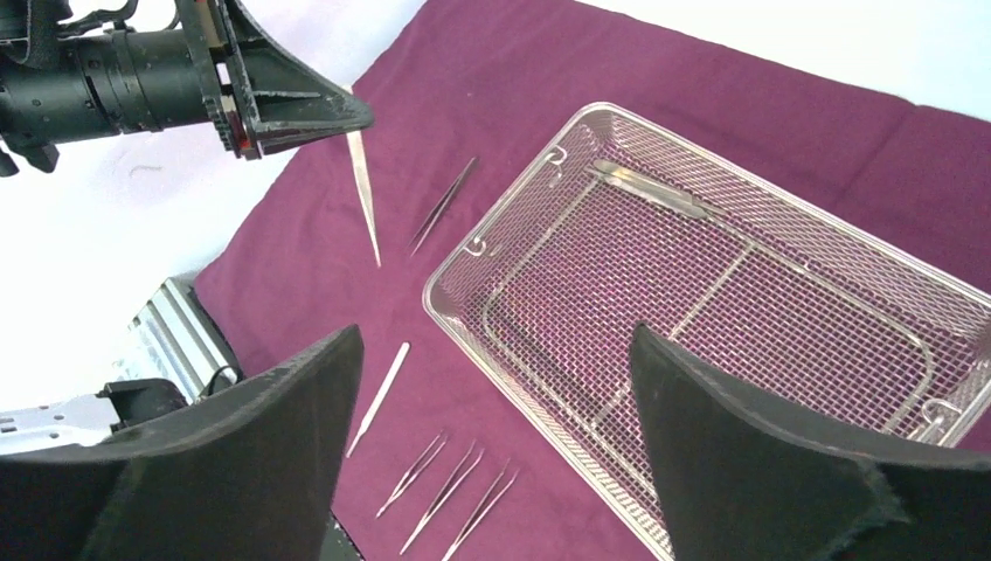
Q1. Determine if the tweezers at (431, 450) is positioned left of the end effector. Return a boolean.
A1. True

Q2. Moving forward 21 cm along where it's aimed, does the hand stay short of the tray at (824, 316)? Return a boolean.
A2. False

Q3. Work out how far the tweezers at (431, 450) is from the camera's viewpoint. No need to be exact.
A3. Looks like 47 cm.

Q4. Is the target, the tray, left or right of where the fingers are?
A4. For the tray, it's right.

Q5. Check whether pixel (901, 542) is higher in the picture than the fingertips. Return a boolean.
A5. False.

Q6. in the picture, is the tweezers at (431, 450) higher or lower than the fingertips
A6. In the picture, the tweezers at (431, 450) appears lower than the fingertips.

